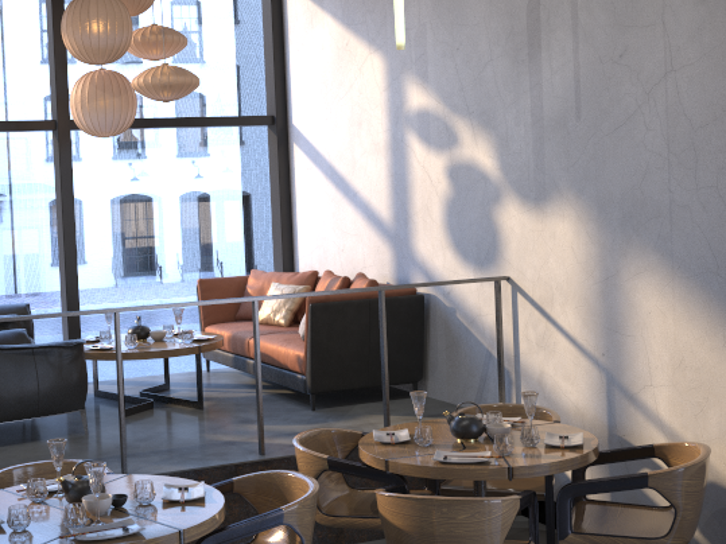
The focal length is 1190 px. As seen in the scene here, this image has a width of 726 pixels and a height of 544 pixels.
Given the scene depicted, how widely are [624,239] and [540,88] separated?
1050 millimetres

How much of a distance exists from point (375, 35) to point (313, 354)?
7.69ft

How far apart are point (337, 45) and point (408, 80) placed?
3.67ft

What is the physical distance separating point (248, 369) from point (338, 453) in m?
2.56

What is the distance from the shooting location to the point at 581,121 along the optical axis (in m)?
6.37

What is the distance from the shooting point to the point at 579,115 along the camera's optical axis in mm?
6378

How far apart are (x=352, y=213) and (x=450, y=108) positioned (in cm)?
159

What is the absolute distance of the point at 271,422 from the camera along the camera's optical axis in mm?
7343

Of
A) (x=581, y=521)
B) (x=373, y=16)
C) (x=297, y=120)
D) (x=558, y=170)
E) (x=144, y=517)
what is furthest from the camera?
(x=297, y=120)

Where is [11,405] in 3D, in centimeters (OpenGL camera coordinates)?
(-202, -77, -675)

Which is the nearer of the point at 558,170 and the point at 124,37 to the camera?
the point at 558,170

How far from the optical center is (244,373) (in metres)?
9.31

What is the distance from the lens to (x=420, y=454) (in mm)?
5398

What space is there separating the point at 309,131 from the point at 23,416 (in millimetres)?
3611

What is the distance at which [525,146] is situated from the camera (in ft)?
22.4

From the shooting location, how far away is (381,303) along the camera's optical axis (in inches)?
264

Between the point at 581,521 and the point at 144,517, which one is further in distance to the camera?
the point at 581,521

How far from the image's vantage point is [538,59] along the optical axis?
21.9 ft

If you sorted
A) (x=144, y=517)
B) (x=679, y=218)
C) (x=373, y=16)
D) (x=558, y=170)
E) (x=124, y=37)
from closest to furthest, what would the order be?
(x=144, y=517)
(x=679, y=218)
(x=558, y=170)
(x=124, y=37)
(x=373, y=16)

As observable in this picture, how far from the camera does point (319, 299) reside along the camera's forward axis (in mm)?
7559

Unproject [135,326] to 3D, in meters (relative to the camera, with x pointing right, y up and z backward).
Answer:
(-1.56, -0.37, -8.09)

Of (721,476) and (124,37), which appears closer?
(721,476)

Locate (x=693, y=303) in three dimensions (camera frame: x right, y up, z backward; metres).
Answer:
(1.53, -0.14, -5.74)
